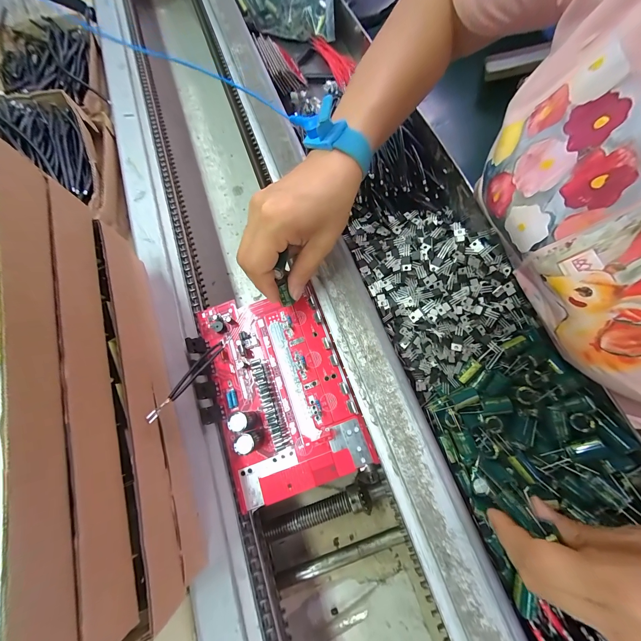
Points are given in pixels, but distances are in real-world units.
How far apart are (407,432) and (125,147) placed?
0.499 m

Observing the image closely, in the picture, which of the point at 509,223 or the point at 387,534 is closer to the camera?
the point at 509,223

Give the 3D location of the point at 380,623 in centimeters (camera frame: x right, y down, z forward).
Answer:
(6.3, 32.1, 29.1)

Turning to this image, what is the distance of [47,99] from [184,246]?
291 millimetres

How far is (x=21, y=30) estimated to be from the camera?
0.463 metres

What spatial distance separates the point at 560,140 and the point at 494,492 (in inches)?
10.46

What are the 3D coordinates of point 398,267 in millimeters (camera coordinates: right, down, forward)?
(84, -58, 297)

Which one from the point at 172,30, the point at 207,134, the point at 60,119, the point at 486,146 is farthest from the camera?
the point at 486,146

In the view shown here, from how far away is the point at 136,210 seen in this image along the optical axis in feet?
1.118

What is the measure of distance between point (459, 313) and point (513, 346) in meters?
0.061

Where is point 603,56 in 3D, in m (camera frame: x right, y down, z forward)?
(0.152, -0.142, 0.148)

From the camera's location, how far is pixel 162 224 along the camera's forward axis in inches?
13.18

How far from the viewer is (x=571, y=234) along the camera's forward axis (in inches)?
7.00

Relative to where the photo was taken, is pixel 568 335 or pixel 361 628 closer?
pixel 568 335

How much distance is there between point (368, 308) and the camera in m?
0.275

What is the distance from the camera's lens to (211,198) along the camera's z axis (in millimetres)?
479

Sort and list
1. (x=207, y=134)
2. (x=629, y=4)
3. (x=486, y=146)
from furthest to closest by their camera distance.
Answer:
1. (x=486, y=146)
2. (x=207, y=134)
3. (x=629, y=4)

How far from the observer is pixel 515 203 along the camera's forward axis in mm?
201

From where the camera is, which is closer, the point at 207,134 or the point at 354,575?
the point at 354,575

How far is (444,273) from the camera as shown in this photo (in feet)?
0.943

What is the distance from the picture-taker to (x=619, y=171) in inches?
5.97

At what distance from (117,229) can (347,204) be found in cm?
31.1

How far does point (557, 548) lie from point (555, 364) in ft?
0.536
